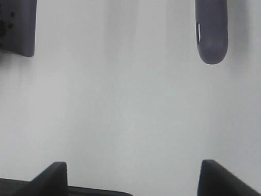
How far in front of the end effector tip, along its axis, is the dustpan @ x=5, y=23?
~37.5 cm
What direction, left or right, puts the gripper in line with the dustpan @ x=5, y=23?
left
